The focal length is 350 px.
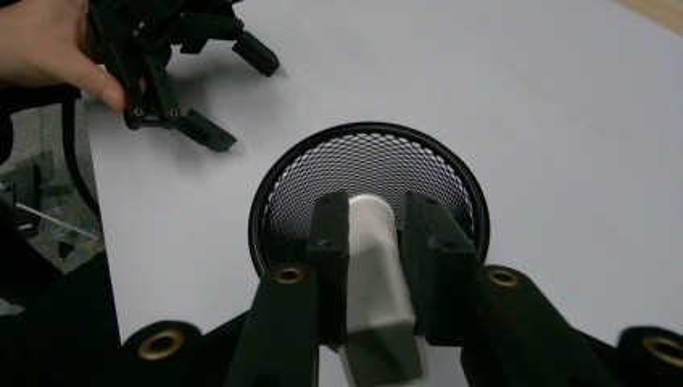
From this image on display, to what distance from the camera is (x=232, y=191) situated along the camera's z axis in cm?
26.5

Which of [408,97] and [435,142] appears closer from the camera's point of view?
[435,142]

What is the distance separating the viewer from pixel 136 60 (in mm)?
247

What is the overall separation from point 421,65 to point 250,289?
24.2 cm

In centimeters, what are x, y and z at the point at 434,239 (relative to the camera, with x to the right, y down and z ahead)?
(2.0, 1.0, 7.7)

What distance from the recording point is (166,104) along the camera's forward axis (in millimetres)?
248

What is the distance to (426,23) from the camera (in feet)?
1.155

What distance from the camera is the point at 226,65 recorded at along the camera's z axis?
0.346 metres

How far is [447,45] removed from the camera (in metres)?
0.331

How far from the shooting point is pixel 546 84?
296 mm

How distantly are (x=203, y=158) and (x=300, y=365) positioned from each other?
0.263 metres

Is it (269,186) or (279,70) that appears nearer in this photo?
(269,186)

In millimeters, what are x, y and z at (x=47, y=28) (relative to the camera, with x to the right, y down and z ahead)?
(-203, -114, 241)

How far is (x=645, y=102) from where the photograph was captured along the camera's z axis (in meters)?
0.277

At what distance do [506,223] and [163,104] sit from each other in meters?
0.250

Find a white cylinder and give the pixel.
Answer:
[374,266]

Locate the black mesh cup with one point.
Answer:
(282, 176)

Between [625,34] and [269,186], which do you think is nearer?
[269,186]

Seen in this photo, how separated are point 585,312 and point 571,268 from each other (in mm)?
26
